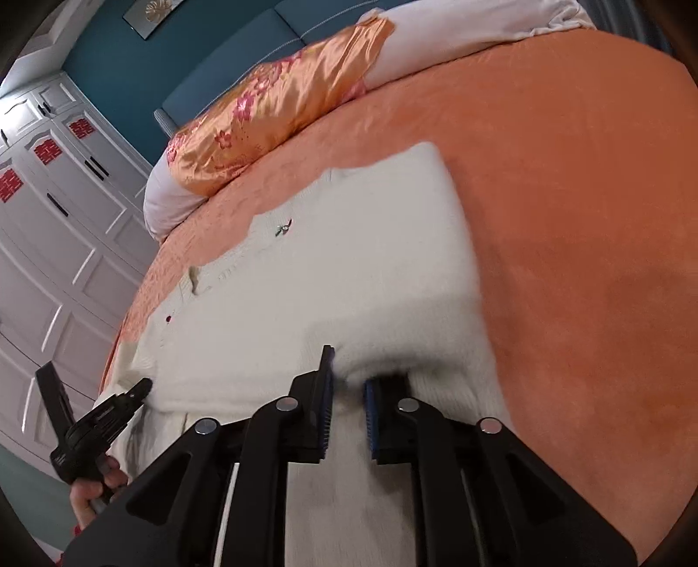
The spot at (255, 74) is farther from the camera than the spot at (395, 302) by 389 millimetres.
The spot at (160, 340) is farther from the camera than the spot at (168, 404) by 94 millimetres.
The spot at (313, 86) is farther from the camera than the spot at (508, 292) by 351 millimetres.
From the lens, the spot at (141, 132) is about 1245 millimetres away.
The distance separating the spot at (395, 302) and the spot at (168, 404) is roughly 229 millimetres.
